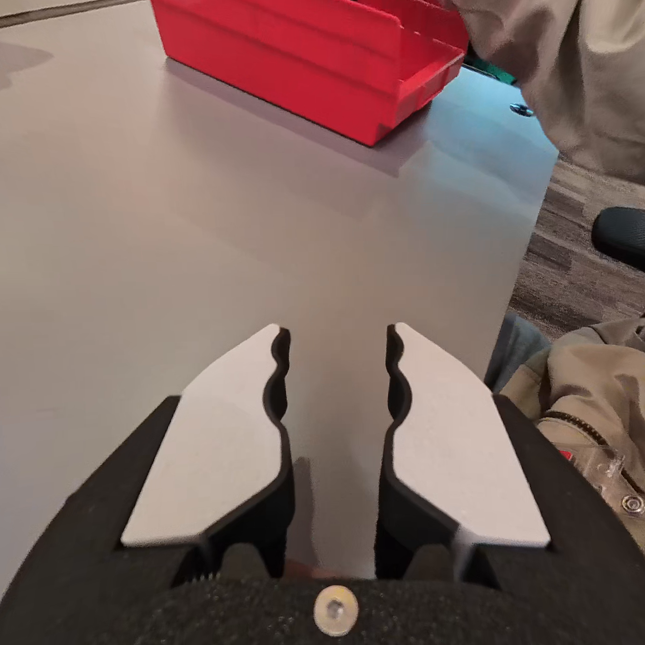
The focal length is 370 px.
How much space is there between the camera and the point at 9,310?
0.706 feet

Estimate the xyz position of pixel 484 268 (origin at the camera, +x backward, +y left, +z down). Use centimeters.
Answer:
(-29.2, -13.2, -4.1)

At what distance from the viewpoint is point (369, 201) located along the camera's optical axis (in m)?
0.329

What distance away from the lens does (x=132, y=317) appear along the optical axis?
0.729 feet

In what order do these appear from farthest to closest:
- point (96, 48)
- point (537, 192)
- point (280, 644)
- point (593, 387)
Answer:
point (96, 48) → point (537, 192) → point (593, 387) → point (280, 644)

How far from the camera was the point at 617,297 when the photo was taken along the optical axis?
1358 mm

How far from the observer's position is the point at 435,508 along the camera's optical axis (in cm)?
6.2

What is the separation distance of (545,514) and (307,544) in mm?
124

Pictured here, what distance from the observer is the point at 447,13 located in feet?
1.437

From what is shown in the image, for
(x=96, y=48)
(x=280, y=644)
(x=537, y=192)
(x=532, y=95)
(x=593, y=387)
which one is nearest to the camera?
(x=280, y=644)

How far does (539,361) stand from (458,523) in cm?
32.4

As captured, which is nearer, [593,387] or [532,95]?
[593,387]

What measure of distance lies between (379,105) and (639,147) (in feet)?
0.687

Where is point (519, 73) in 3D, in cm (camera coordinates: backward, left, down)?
(-33.0, -17.3, -21.3)

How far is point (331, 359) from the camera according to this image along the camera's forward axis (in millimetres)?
219

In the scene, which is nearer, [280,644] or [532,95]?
[280,644]

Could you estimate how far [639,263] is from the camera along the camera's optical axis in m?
0.322

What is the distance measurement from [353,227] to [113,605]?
0.928 feet

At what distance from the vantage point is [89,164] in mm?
308

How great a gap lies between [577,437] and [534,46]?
30.1cm

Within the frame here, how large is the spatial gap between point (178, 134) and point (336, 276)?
8.33 inches

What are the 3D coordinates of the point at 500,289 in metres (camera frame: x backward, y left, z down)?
(-0.280, -0.140, -0.024)

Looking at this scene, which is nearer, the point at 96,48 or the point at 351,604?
the point at 351,604
